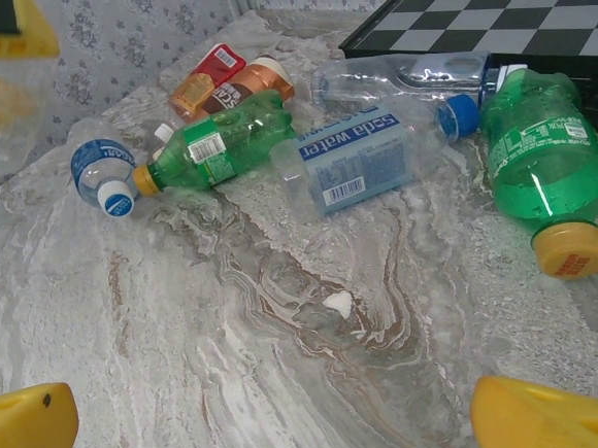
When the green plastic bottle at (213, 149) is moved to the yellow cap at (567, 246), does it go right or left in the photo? Right.
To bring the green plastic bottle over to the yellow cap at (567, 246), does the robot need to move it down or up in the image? Down.
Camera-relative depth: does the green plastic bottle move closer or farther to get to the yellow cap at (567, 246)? Closer.
